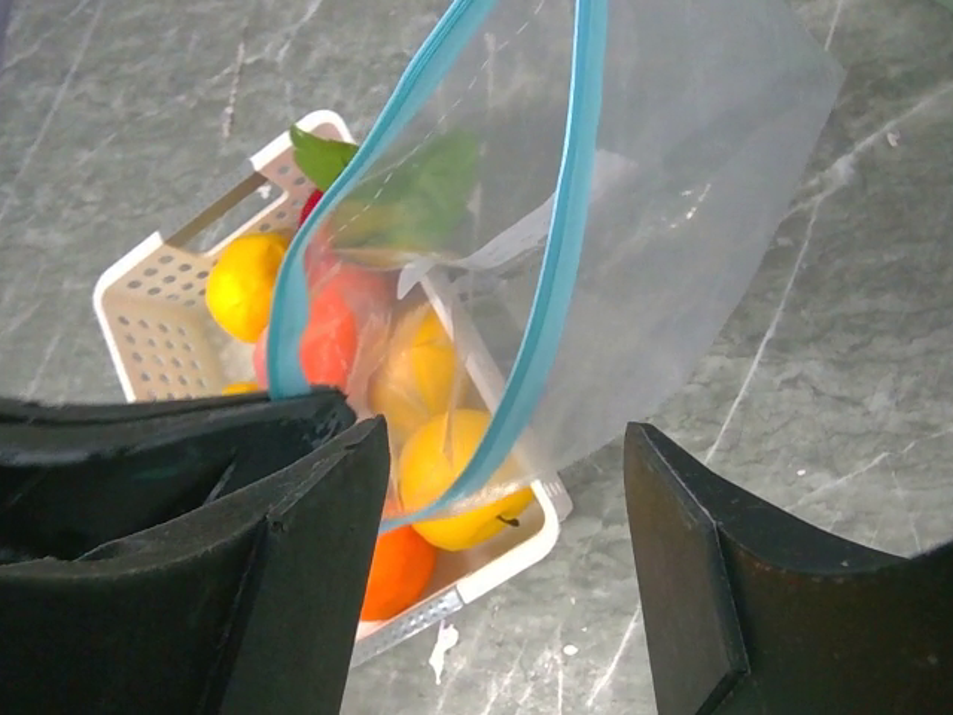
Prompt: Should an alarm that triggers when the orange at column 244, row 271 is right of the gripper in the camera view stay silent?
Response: yes

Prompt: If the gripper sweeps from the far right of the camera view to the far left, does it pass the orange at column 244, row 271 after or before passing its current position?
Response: after

